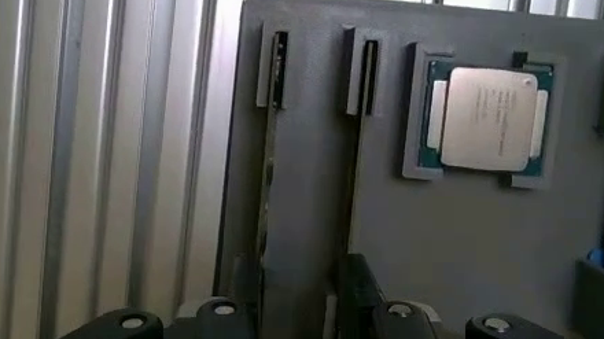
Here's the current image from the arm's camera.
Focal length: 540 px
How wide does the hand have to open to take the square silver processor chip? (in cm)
3.7 cm
